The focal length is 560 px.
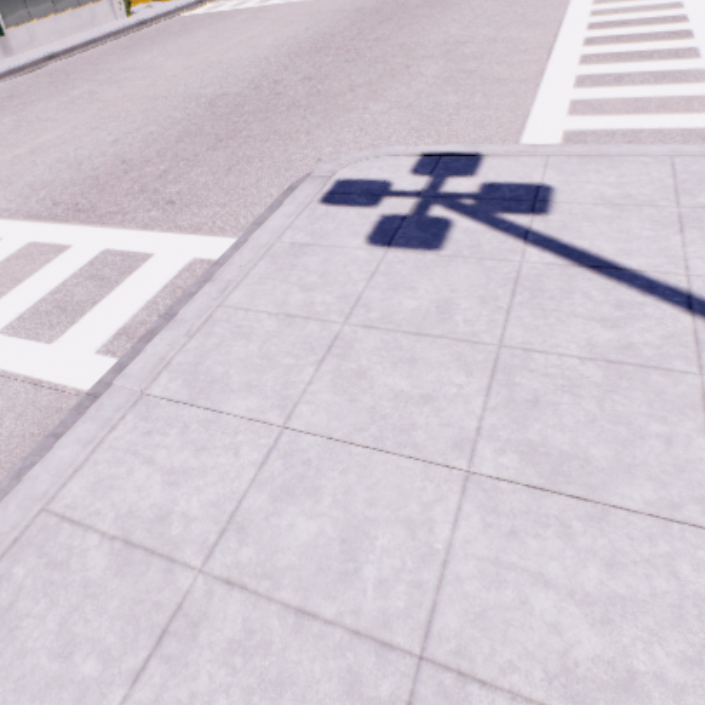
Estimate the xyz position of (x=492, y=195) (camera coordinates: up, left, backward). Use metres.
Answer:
(1.76, -1.49, -6.41)

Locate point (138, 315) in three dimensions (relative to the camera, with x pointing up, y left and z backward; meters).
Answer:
(0.40, 2.30, -5.61)

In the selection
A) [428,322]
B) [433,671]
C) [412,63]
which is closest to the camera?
[433,671]

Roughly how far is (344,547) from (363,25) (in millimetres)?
17703

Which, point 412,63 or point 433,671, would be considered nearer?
point 433,671

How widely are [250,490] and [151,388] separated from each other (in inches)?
54.6

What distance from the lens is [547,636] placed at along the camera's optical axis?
279 cm

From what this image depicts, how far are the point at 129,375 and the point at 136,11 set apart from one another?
3068cm

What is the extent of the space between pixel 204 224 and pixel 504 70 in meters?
7.37

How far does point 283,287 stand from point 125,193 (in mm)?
4627

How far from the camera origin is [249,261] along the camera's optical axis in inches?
225

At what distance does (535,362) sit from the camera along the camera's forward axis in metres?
4.24

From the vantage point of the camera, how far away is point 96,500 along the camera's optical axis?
11.5 ft

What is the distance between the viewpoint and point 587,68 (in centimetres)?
1064

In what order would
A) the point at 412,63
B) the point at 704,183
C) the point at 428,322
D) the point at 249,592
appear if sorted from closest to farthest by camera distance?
the point at 249,592 < the point at 428,322 < the point at 704,183 < the point at 412,63

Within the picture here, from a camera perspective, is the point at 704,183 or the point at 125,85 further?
the point at 125,85

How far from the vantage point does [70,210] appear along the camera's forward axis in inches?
316

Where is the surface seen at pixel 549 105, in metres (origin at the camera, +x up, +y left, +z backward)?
(3.98, -3.06, -9.33)

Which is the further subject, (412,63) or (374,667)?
(412,63)

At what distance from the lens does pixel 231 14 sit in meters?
23.0

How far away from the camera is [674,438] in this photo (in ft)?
11.9

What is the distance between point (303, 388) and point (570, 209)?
11.7ft

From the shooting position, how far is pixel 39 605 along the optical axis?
2957mm
